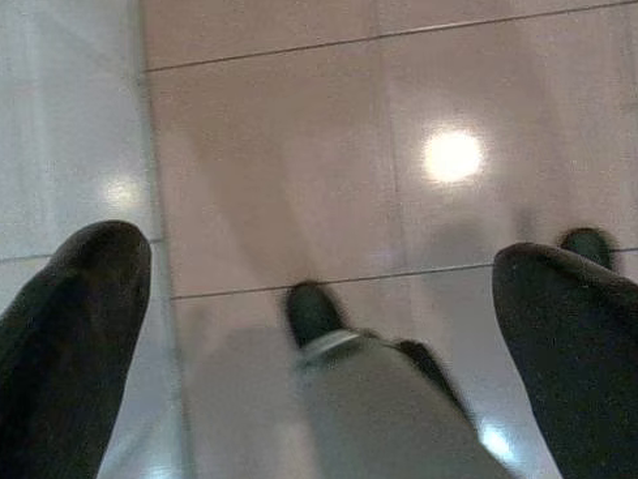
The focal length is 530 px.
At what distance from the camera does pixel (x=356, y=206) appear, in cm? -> It's roughly 62.7 centimeters from the lens.
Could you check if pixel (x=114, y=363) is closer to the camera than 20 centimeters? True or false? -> True
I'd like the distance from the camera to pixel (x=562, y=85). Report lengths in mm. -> Estimated at 633 millimeters.
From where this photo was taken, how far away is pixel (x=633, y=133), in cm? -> 64.0 centimeters or so.
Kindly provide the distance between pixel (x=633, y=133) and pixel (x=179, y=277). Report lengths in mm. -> It's about 564 millimeters.
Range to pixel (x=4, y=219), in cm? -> Around 32.3 centimeters.
